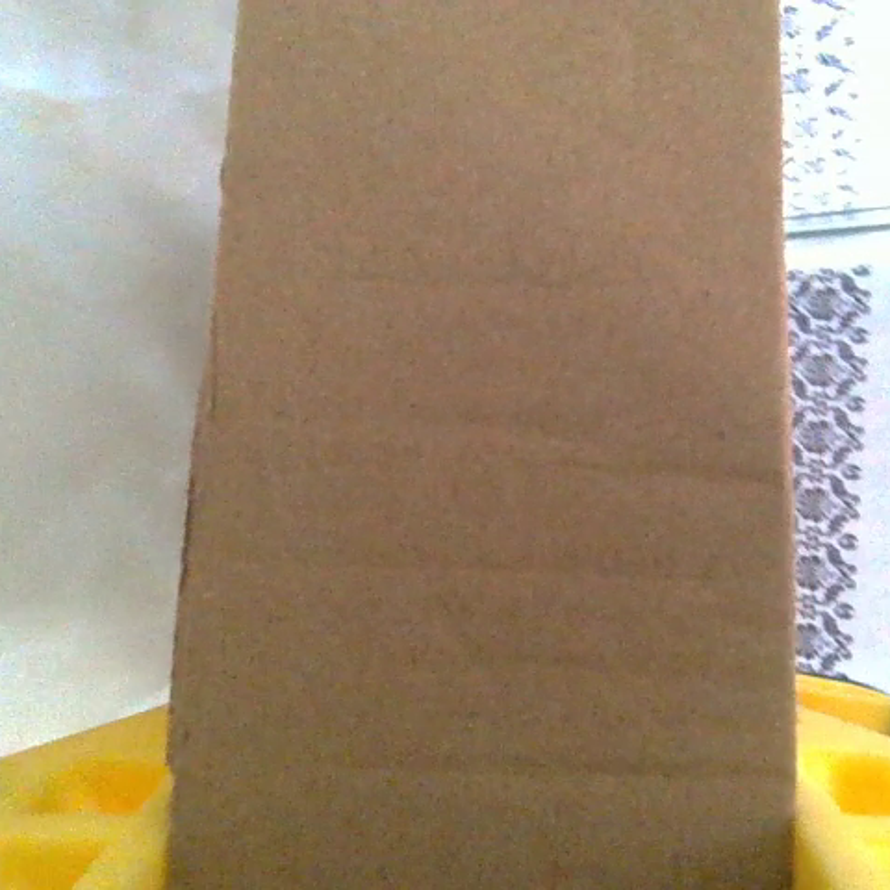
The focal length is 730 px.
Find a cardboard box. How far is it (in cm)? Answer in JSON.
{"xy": [486, 653], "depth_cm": 5.8}
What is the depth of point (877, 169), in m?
0.547
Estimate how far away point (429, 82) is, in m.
0.062
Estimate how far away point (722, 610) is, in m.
0.060
